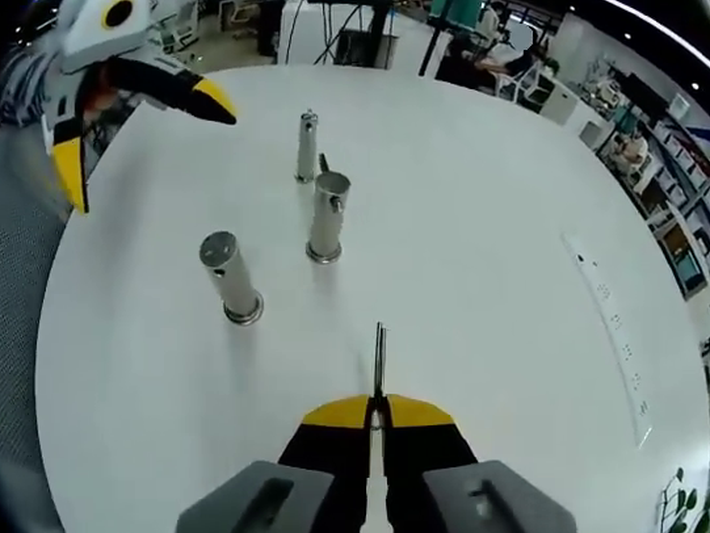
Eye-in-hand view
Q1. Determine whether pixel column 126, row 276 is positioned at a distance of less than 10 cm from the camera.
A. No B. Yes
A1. A.

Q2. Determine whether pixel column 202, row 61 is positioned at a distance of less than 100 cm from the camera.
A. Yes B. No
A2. B.

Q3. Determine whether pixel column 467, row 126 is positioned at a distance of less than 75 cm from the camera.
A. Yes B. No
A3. A.

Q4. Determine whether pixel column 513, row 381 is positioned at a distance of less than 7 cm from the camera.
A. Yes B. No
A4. B.

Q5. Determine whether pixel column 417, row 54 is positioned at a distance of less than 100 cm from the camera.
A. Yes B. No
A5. B.

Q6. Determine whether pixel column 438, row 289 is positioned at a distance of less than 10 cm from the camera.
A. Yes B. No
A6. B.

